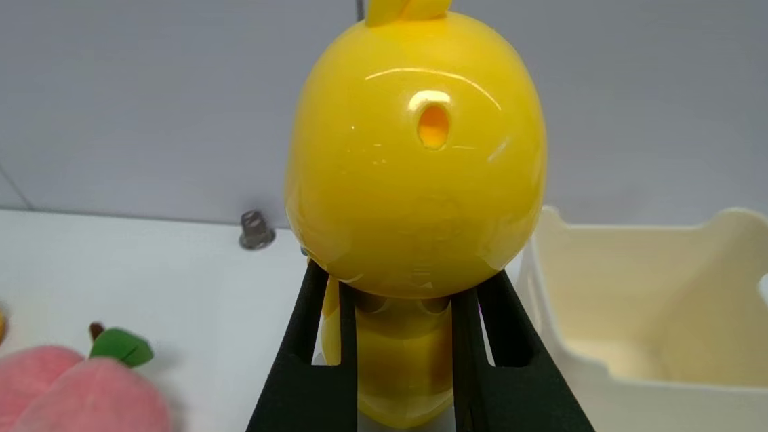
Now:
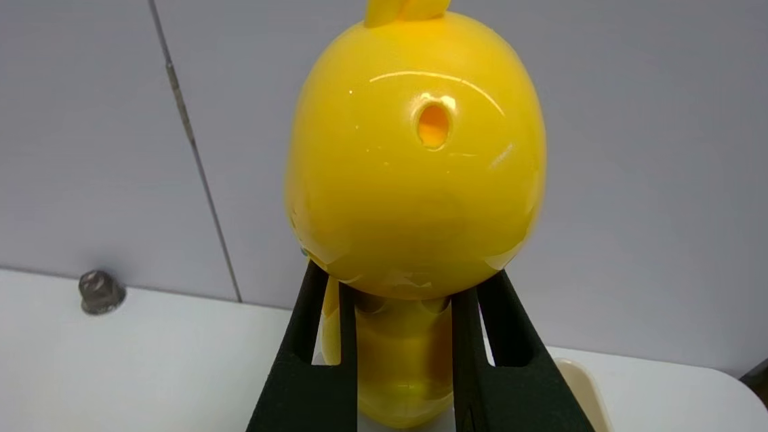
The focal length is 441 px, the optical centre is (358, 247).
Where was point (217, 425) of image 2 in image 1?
hidden
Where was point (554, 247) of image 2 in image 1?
[691, 143]
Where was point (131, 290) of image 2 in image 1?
[279, 231]
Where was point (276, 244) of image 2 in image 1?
hidden
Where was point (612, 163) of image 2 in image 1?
[761, 44]
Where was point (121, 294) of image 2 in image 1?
[272, 234]
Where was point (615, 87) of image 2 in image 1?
out of view
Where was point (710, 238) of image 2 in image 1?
out of view
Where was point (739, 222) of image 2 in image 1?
out of view
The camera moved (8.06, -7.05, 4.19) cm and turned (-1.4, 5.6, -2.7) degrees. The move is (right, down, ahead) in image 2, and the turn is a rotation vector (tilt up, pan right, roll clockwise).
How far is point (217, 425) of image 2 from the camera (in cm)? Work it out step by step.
In image 1: hidden, so can't triangulate
Estimated depth ≈ 30.8 cm
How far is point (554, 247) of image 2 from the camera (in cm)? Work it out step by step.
In image 1: (691, 143)
Lens distortion: small
Corrected for the turn = (691, 143) rotated by (1.4, -5.6, 2.7) degrees = (634, 153)
Shift in y = 153 − 247 = -94 px
Pixels from centre = 153 − 247 = -94 px
Depth = (focal length × move down − pixels from centre × move ahead) / shift = (441 × (-7.05) − (-94) × 4.19) / (-94) = (-3109.05 − (-393.86)) / (-94) = -2715.19 / (-94) = 28.9 cm
